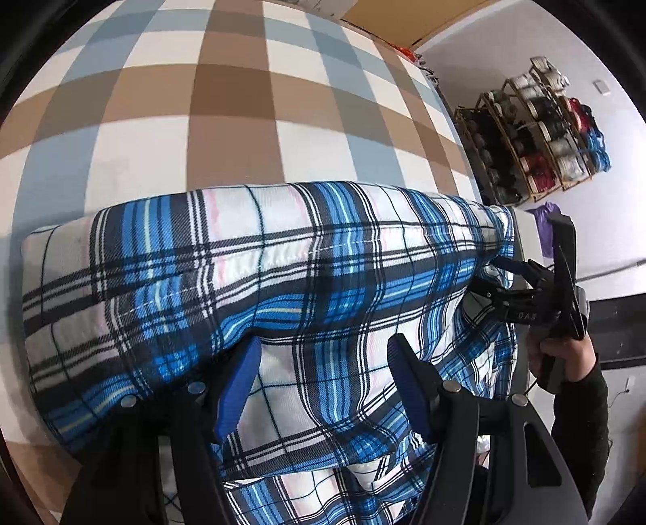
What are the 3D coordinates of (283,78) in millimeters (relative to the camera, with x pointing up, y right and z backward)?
(172, -34, -168)

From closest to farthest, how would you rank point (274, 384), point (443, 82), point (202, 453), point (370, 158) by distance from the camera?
point (202, 453), point (274, 384), point (370, 158), point (443, 82)

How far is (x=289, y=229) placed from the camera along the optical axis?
0.334 ft

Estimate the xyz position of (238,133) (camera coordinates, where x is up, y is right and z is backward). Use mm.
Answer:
(98, -57, -146)

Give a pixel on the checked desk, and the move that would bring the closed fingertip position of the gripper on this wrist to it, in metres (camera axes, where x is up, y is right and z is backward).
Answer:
(226,101), offset (0.161, -0.069, -0.011)

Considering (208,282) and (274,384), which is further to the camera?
(274,384)

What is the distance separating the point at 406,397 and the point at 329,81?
0.873ft

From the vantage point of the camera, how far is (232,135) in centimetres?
14.4

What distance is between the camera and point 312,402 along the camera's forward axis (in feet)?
0.424

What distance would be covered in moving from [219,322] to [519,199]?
145.7cm

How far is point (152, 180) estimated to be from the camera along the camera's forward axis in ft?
0.375

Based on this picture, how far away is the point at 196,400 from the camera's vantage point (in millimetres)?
66

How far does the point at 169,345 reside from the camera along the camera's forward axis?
76 mm

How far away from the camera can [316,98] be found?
18.5 cm

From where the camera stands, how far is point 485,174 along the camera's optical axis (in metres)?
1.054

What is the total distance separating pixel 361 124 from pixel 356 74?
84mm

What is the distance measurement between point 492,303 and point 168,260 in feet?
1.024
